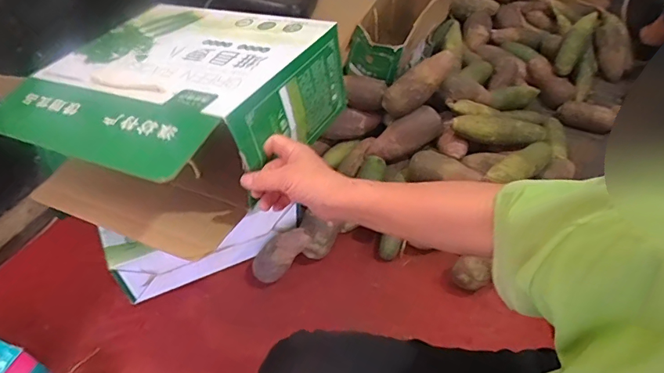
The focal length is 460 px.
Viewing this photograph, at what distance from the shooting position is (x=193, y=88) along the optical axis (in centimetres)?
55.1

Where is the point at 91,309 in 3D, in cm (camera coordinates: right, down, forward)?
(-45.1, 22.9, 86.3)

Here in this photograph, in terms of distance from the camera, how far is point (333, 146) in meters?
1.101

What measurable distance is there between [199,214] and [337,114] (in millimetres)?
266

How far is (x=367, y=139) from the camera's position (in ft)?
3.510

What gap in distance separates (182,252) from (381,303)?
480mm

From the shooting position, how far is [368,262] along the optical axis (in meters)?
0.948

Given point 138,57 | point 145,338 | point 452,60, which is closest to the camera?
point 138,57

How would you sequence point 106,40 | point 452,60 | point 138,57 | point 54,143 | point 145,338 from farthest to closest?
point 452,60, point 145,338, point 106,40, point 138,57, point 54,143

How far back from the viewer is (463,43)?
1377mm

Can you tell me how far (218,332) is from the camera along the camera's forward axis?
0.834 metres

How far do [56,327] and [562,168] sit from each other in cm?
105.1

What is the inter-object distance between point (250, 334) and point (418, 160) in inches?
18.35

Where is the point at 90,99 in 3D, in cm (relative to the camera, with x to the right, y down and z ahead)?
(-29.9, -10.7, 57.0)

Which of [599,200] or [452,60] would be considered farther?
[452,60]

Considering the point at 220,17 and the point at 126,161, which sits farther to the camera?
the point at 220,17

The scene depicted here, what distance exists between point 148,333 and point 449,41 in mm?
1088

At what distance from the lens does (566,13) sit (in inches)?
58.93

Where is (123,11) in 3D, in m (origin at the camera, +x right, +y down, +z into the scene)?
(-0.571, -0.478, 1.260)

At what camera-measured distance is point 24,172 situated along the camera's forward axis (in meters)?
0.995

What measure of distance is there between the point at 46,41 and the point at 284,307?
3.169ft

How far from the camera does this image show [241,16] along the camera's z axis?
712 millimetres

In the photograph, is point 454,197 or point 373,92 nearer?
point 454,197
